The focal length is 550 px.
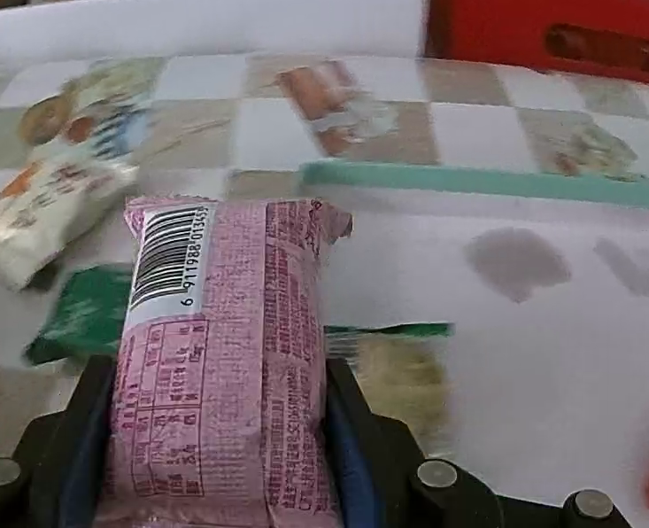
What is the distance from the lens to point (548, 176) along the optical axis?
0.842 feet

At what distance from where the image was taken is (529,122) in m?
0.33

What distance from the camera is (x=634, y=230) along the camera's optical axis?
27.0 cm

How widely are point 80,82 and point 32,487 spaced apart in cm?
34.1

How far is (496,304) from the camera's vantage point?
0.788 feet

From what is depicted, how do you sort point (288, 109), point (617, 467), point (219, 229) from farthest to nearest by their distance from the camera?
1. point (288, 109)
2. point (617, 467)
3. point (219, 229)

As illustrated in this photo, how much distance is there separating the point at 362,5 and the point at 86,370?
1.167 ft

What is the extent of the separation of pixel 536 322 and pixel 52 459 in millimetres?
211

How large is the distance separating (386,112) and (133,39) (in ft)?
0.70

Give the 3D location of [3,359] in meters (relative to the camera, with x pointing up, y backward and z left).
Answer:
(-0.045, -0.211, 0.140)

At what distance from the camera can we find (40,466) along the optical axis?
0.241ft

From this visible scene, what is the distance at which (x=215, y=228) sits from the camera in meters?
0.12

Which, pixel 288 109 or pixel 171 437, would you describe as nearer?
pixel 171 437

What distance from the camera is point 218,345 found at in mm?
99

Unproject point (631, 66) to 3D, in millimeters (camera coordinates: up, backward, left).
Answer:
(176, -439, -304)

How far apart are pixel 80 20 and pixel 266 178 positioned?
0.764 ft

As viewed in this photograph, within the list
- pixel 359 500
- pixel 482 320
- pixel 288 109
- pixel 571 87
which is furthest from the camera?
pixel 571 87

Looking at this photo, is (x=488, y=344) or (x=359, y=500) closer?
(x=359, y=500)

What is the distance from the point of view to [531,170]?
0.985ft

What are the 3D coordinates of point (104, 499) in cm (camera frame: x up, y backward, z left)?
(-4.4, -8.8, 3.8)

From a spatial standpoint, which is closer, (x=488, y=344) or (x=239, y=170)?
(x=488, y=344)

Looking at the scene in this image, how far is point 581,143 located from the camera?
12.50 inches

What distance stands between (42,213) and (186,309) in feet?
0.60
